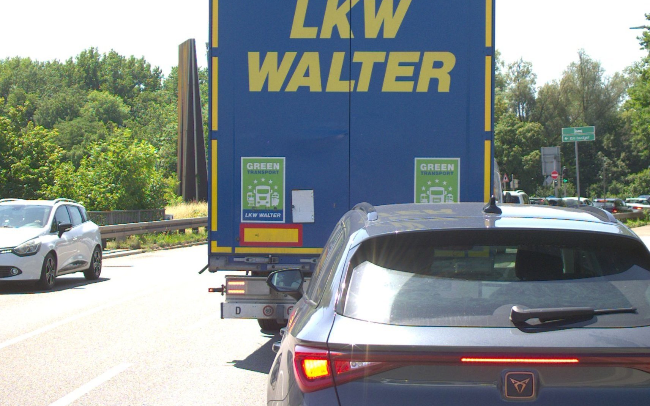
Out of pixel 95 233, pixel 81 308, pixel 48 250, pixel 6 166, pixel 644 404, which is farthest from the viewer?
pixel 6 166

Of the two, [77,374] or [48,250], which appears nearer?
[77,374]

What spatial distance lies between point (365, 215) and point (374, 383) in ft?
5.14

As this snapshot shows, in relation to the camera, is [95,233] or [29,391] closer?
[29,391]

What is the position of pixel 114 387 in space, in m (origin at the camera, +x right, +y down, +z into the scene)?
(-1.63, 1.43, 10.10)

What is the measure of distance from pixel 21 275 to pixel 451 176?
1099 cm

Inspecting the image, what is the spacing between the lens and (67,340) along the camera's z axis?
44.4ft

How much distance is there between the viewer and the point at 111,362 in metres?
11.6

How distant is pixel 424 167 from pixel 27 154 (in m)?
37.3

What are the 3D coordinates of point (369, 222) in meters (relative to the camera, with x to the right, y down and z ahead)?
(0.19, 0.08, 5.44)

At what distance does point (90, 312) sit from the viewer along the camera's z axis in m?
16.6

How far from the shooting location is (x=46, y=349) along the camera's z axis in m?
12.7

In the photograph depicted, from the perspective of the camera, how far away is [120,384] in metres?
10.3

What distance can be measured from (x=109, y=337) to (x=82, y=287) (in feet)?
24.5

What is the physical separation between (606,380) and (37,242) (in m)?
17.4

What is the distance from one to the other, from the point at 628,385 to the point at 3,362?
8.45 m

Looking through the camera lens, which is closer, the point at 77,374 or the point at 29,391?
the point at 29,391

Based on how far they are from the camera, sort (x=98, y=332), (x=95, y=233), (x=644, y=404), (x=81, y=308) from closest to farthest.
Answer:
(x=644, y=404) → (x=98, y=332) → (x=81, y=308) → (x=95, y=233)

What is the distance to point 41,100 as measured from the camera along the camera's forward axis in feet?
159

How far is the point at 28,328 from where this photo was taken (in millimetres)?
14545

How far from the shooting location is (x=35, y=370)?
11.3 meters

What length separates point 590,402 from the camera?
4.20 m

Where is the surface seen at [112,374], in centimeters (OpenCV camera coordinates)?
(-178, 143, 1090)
